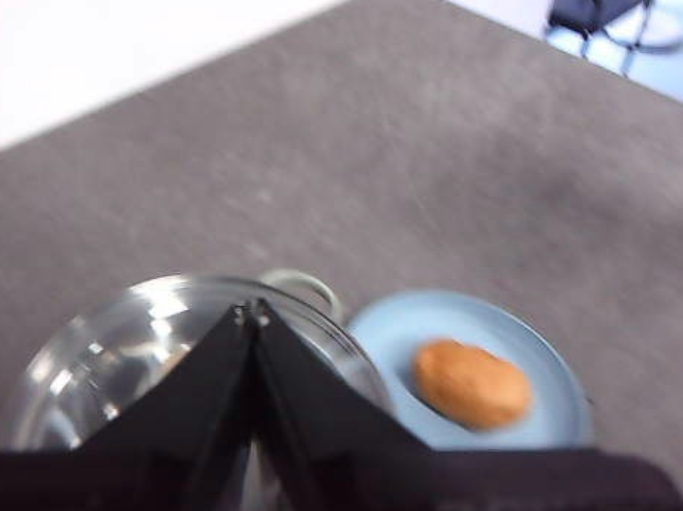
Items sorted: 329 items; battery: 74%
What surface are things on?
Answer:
A grey tabletop
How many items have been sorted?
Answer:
329 items
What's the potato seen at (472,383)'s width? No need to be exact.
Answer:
6 cm.
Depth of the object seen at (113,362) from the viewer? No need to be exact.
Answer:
48 cm.
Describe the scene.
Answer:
A dark gripper reaches over a shiny metal pot or bowl on a grey surface. Beside it is a light blue plate with a rounded, orange-brown item that looks like a potato. The image is slightly blurry, and there are pale areas beyond the surface's edges.
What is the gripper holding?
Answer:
Nothing that can be seen
